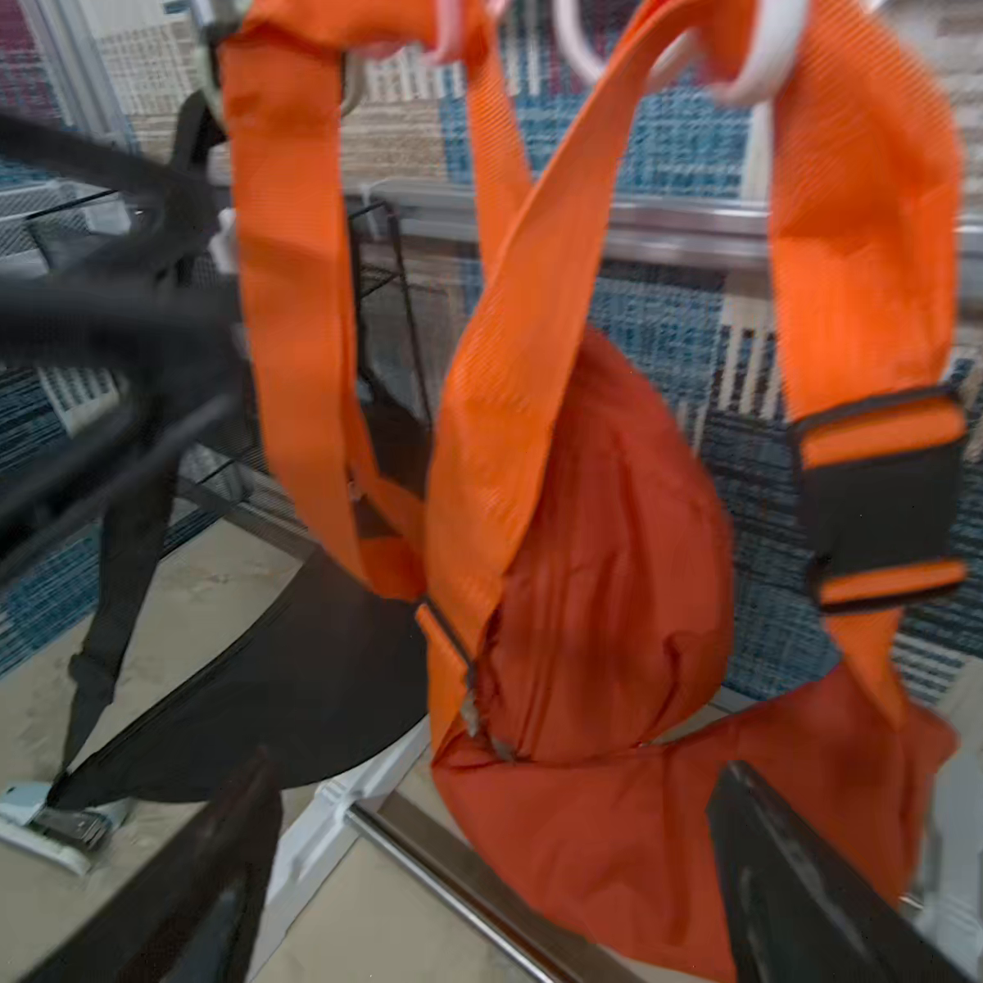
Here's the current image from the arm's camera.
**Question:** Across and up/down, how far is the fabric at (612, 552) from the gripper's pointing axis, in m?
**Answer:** Right 0.047 m, down 0.037 m.

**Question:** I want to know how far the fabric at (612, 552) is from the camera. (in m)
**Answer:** Approximately 0.229 m.

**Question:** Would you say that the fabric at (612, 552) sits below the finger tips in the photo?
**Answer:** No.

